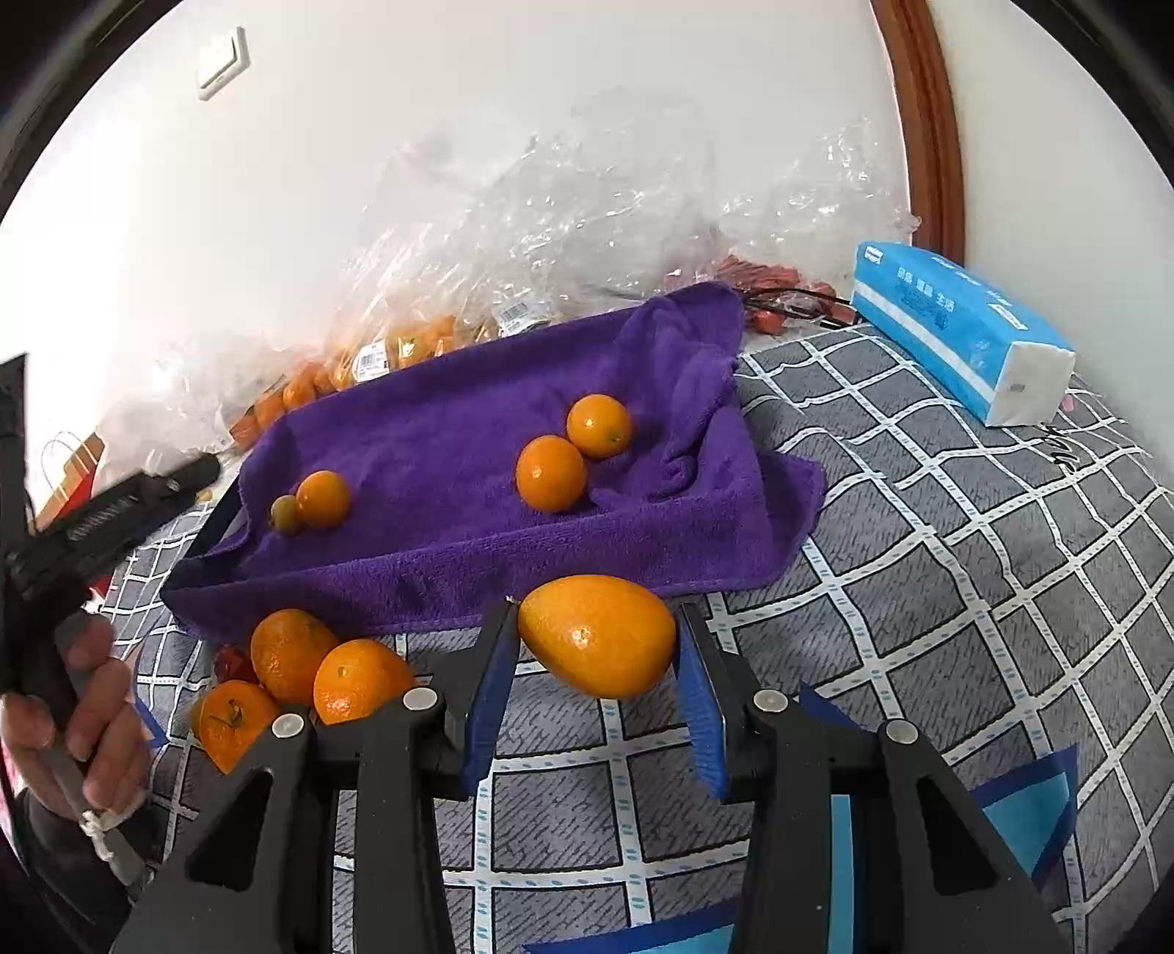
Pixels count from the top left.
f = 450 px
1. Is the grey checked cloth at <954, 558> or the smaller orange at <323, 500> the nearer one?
The grey checked cloth
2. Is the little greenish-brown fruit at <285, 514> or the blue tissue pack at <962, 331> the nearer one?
The blue tissue pack
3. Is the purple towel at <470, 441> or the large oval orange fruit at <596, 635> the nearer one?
The large oval orange fruit
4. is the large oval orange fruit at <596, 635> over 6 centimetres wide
Nope
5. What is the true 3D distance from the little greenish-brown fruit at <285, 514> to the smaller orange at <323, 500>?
About 3.7 centimetres
